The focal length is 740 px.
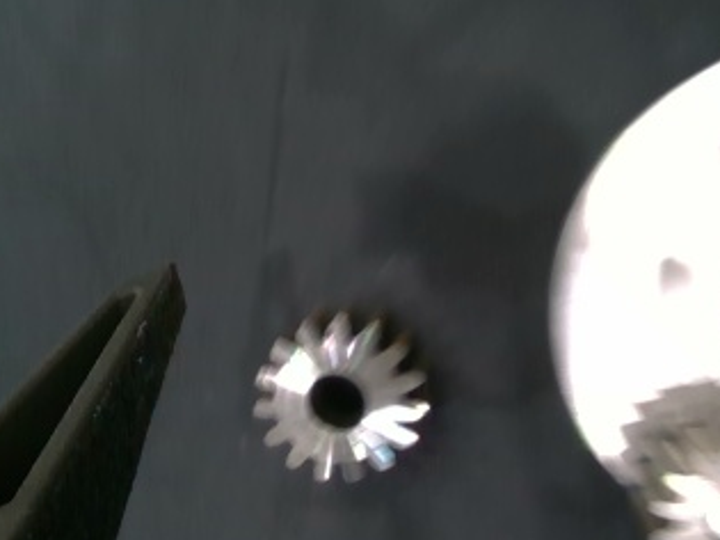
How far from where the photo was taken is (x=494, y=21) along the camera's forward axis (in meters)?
0.19

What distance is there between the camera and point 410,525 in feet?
0.69

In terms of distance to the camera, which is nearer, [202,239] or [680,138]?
[680,138]

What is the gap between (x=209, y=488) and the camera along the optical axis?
21.7 cm

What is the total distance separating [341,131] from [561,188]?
0.06m

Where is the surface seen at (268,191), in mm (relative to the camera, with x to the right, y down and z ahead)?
(-24, -21, 203)

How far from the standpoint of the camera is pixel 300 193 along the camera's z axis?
0.663 feet

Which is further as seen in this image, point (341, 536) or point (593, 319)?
point (341, 536)

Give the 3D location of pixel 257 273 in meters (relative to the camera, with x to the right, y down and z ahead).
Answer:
(-0.028, 0.001, 0.206)

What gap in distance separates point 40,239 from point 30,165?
0.02 metres

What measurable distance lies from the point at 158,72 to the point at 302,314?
0.07 meters

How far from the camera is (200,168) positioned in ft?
0.67

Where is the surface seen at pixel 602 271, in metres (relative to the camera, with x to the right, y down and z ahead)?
(0.064, 0.000, 0.192)

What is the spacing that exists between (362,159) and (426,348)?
2.13 inches

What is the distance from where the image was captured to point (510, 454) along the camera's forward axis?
20.5 centimetres

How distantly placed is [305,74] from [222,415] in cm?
9.7

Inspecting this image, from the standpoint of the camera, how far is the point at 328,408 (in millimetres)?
187

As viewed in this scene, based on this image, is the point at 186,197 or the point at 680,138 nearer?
the point at 680,138

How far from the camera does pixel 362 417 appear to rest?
0.604 ft

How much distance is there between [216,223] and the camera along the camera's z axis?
0.675ft

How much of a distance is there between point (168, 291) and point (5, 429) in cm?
3.7
